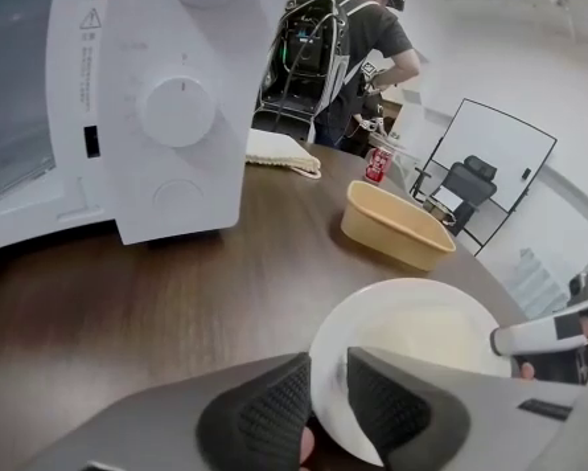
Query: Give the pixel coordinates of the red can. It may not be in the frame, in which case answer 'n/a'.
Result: x=378, y=164
